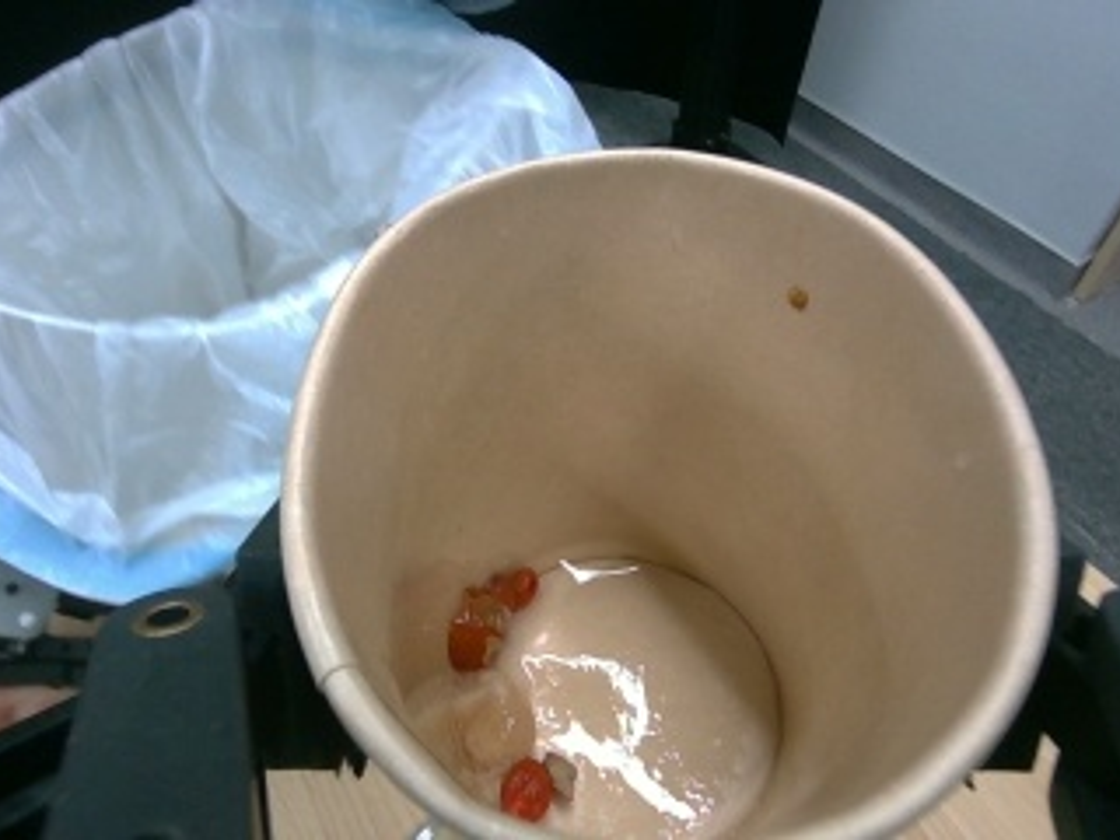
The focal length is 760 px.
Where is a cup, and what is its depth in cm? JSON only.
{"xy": [659, 351], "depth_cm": 12.7}
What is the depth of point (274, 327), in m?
0.21
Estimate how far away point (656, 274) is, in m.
0.11
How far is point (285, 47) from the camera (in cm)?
33.1
